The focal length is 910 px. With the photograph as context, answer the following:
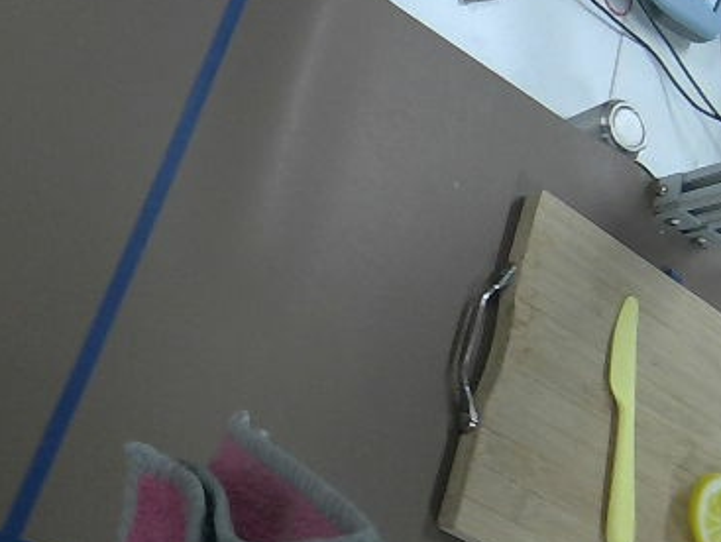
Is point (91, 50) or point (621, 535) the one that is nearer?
point (91, 50)

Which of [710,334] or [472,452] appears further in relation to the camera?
[710,334]

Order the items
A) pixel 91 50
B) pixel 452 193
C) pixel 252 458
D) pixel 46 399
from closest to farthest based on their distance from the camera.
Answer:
pixel 252 458 < pixel 46 399 < pixel 91 50 < pixel 452 193

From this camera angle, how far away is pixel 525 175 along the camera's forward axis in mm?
656

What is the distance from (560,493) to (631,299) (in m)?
0.152

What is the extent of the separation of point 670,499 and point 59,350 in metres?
0.434

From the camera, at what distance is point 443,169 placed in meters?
0.614

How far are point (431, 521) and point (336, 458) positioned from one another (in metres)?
0.076

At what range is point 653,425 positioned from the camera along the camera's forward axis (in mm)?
662

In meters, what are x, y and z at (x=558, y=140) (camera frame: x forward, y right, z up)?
(0.681, 0.144, 0.096)

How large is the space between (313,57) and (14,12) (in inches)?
7.31

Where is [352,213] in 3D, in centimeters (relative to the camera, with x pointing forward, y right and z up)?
(56.6, -0.5, 3.6)

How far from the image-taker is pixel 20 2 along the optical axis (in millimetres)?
464

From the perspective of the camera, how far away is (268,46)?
549mm

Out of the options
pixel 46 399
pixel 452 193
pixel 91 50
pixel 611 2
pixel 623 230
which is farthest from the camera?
pixel 611 2

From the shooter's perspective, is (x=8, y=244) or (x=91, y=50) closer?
(x=8, y=244)

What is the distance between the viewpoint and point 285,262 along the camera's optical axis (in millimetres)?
532

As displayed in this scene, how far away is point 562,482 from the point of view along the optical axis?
0.604 m

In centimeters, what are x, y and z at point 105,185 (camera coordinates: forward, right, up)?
(47.5, -13.6, 4.5)

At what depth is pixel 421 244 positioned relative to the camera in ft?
1.943

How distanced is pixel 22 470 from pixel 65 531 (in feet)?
0.120

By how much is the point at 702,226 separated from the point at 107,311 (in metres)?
0.469

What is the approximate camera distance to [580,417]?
623 mm
